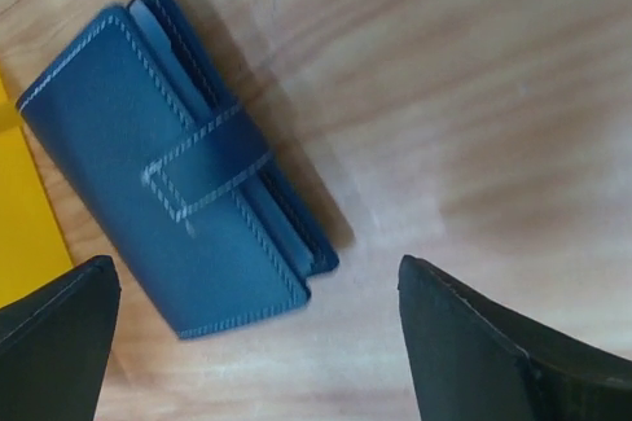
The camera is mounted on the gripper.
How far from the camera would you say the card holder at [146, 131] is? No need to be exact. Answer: 17 cm
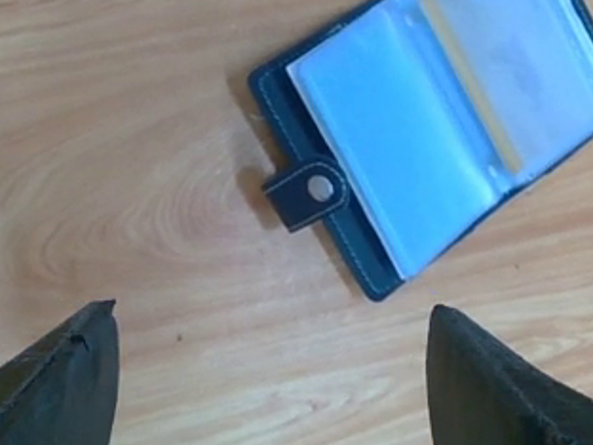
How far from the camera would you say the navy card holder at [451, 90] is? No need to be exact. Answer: 33 cm
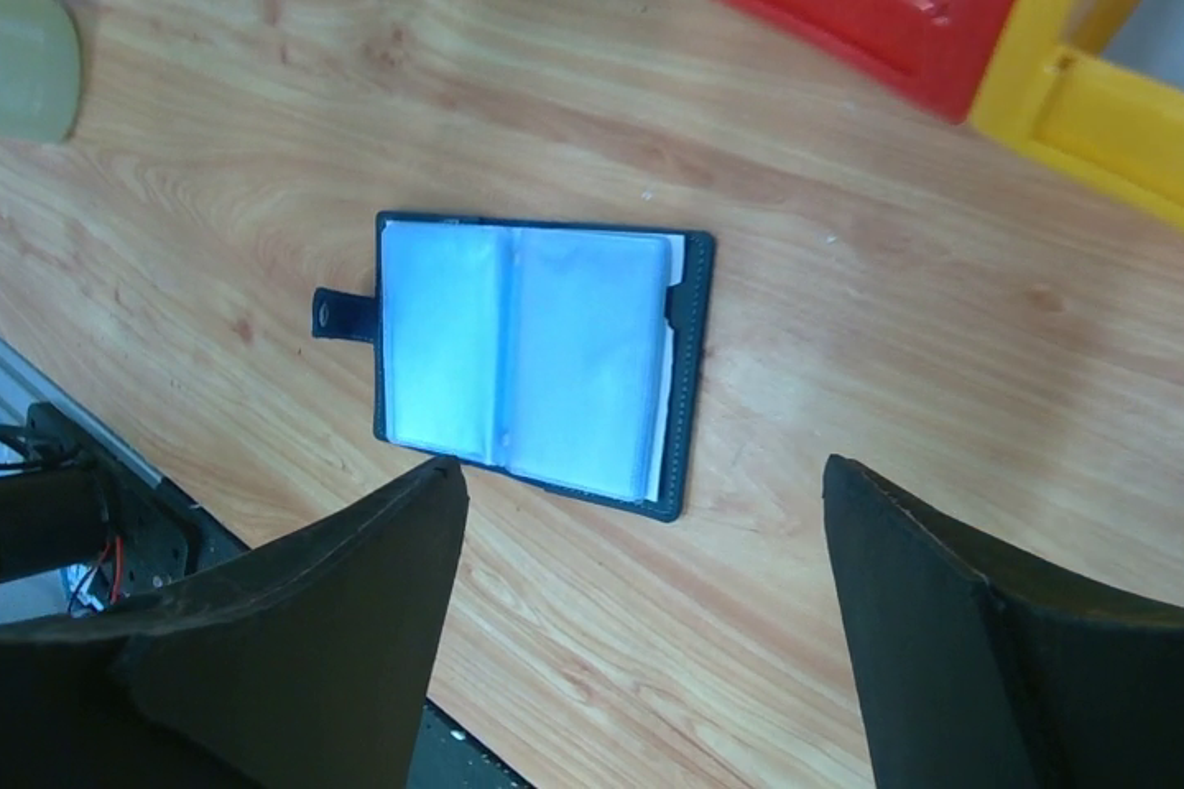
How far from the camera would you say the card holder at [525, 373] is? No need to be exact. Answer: 27 cm
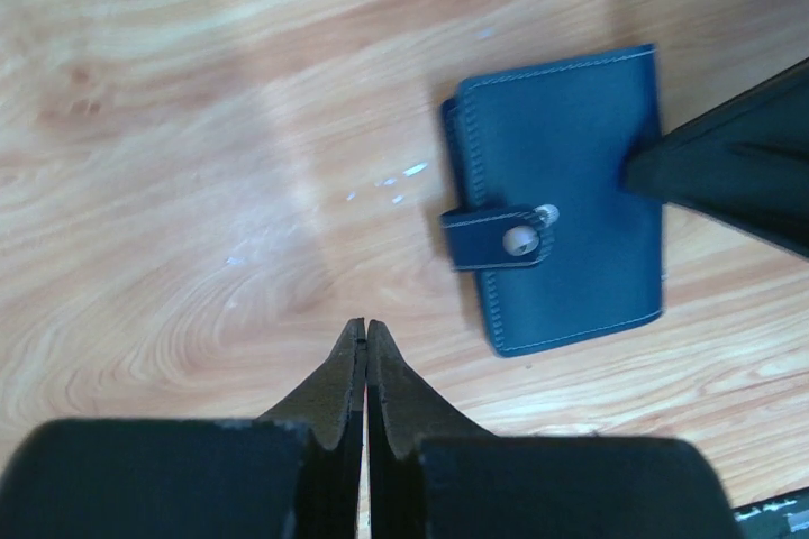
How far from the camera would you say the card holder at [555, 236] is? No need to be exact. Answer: 18 cm
